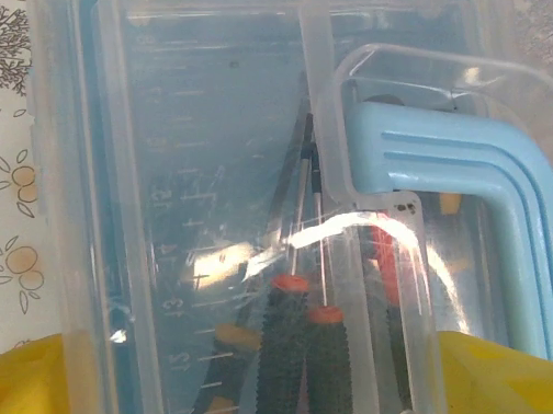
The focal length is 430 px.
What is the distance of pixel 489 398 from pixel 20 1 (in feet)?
0.750

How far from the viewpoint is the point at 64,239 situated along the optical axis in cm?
18.4

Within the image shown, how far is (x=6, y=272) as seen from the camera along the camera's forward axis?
0.588 ft

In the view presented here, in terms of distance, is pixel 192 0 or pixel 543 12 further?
pixel 543 12

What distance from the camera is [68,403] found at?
8.4 cm

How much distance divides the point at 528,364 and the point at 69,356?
8.7 centimetres

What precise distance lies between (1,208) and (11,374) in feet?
0.437

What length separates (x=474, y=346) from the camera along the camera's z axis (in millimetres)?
86

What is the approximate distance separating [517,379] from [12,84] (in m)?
0.211

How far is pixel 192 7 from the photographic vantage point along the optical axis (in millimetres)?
202

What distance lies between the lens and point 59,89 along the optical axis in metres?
0.186

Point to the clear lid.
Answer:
[228, 211]

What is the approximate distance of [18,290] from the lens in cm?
18.1

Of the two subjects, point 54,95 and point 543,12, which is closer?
point 54,95

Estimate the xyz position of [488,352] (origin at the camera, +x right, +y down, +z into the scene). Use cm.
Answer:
(4.0, 2.8, 8.3)

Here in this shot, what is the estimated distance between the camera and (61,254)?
0.184m

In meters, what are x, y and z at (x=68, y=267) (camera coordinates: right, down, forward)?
(-0.091, 0.027, 0.183)
